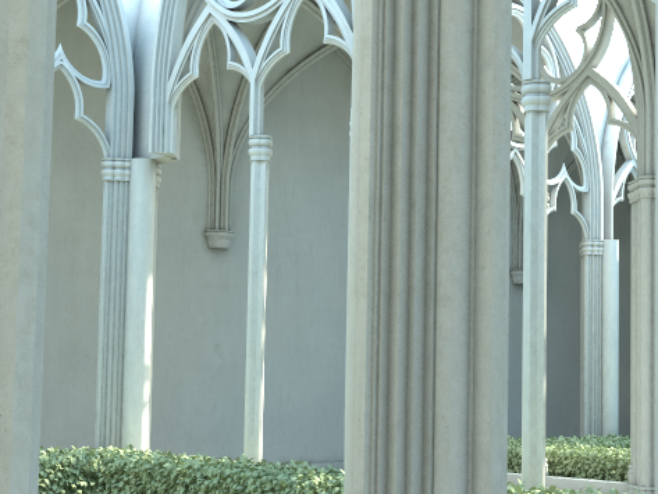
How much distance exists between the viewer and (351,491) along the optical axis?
434 cm

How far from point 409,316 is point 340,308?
17.7 m

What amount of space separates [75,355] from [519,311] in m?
10.7

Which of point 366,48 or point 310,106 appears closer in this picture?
point 366,48

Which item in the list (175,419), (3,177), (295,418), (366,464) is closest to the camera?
(3,177)

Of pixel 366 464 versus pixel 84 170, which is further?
pixel 84 170

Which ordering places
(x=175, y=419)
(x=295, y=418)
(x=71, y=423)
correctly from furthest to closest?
(x=295, y=418) → (x=175, y=419) → (x=71, y=423)

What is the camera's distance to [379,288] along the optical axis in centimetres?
411

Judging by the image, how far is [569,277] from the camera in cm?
2672

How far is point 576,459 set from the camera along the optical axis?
15027mm

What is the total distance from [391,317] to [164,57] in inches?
380

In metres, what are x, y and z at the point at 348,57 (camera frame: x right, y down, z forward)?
(0.35, -3.39, 22.26)

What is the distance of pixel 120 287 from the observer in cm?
1344

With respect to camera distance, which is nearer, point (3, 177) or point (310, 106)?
point (3, 177)

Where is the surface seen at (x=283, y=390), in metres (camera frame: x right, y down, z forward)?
(-0.77, 2.42, 20.70)

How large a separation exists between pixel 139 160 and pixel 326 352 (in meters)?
8.66

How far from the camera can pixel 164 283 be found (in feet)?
62.8

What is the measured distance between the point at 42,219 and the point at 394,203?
1.34 meters

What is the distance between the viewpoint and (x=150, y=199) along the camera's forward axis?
13.5m

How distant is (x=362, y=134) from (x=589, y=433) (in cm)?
1628

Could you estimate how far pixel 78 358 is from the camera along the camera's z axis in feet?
58.9

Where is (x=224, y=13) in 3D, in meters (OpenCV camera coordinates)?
(-1.06, -2.37, 12.61)

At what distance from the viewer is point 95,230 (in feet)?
60.1
